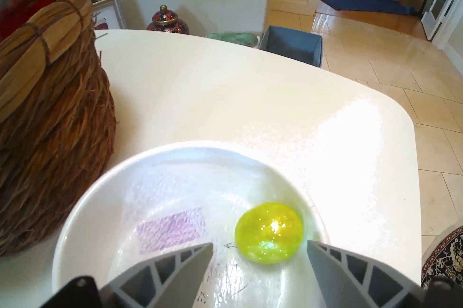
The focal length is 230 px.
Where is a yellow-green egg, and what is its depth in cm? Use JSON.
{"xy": [268, 233], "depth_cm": 12.1}
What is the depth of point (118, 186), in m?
0.129
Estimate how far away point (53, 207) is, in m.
0.137
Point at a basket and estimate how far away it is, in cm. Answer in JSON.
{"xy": [39, 123], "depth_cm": 10.1}
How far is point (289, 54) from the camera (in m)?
1.424
